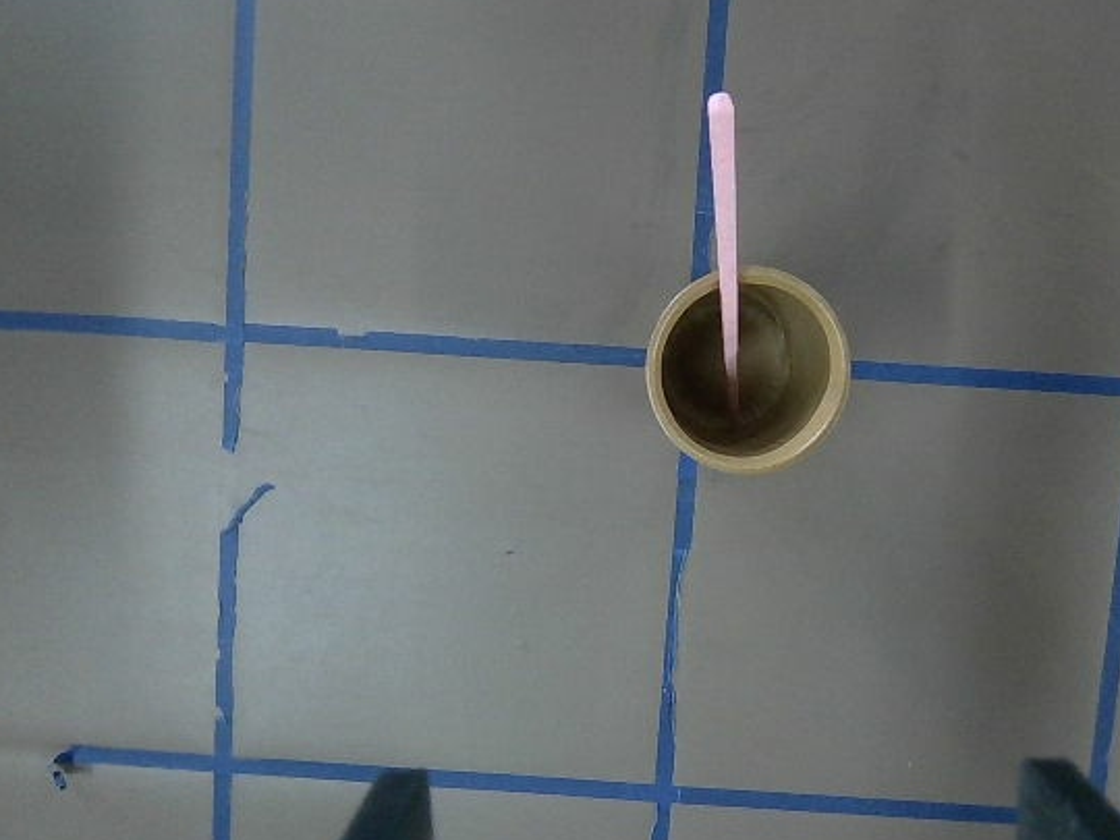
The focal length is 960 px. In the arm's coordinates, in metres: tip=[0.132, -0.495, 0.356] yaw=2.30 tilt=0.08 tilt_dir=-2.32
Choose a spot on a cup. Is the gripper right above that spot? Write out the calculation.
Cup: pixel (687, 370)
Where the gripper would land: (678, 525)
Error right in the picture ≈ 0.006 m
Error up in the picture ≈ 0.082 m
Picture right, in the arm's axes = (cos(yaw), sin(yaw)) = (cos(2.30), sin(2.30)) = (-0.666, 0.746)
Picture up, in the arm's axes = (-sin(yaw), cos(yaw)) = (-0.746, -0.666)
Move = error right × picture right + error up × picture up = 0.006 × (-0.666, 0.746) + 0.082 × (-0.746, -0.666) = (-0.065, -0.050) m
Target = tip + move = (0.132, -0.495) + (-0.065, -0.050) = (0.067, -0.545) m
Length of the move = √((-0.065)² + (-0.050)²) = 0.082 m
Lined up (within 0.02 m)? 0.082 ≥ 0.02, so no
